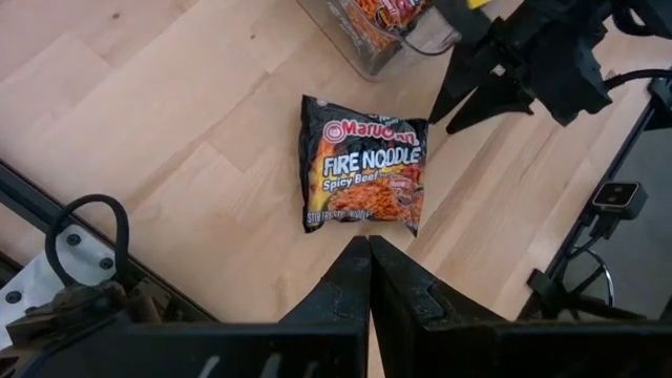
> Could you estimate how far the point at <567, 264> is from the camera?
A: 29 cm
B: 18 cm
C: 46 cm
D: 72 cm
C
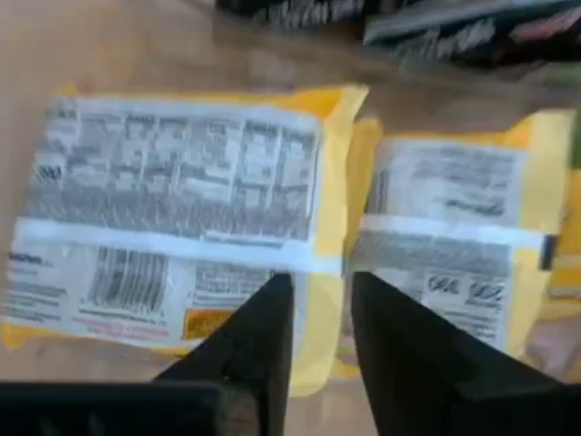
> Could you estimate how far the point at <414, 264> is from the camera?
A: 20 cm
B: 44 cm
A
